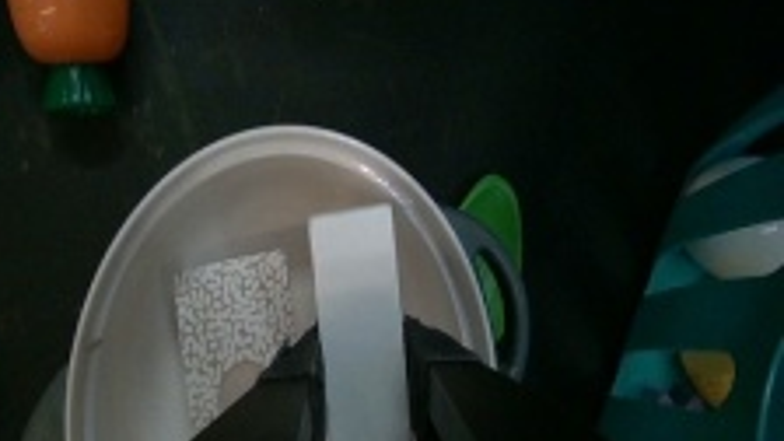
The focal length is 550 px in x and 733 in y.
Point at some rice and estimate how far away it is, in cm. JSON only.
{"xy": [232, 327], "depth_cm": 16.7}
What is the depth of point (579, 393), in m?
0.203
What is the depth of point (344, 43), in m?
0.190
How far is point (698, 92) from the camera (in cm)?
21.4
